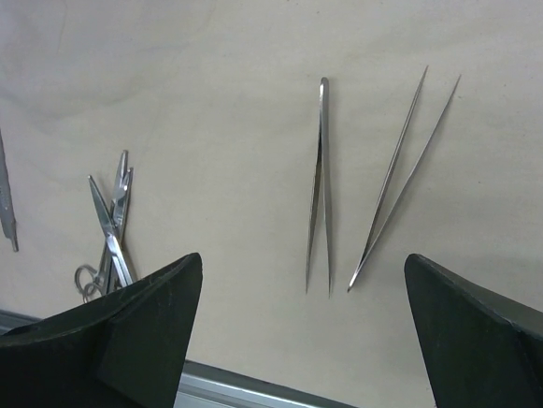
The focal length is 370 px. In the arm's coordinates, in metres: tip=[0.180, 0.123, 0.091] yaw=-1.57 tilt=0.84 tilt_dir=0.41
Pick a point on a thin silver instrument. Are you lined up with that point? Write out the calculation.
Thin silver instrument: pixel (322, 162)
Spot straight below the gripper: (356, 234)
Gap right in the image ≈ -0.021 m
Gap up in the image ≈ 0.042 m
Image right, in the arm's axes = (cos(yaw), sin(yaw)) = (cos(-1.57), sin(-1.57)) = (0.001, -1.000)
Image up, in the arm's axes = (-sin(yaw), cos(yaw)) = (1.000, 0.001)
Move = gap right * image right + gap up * image up = -0.021 * (0.001, -1.000) + 0.042 * (1.000, 0.001) = (0.042, 0.021) m
Goal = tip + move = (0.180, 0.123) + (0.042, 0.021) = (0.222, 0.144) m
Length of the move = sqrt(0.042^2 + 0.021^2) = 0.047 m
Lined up (within 0.02 m)? 0.047 >= 0.02, so no
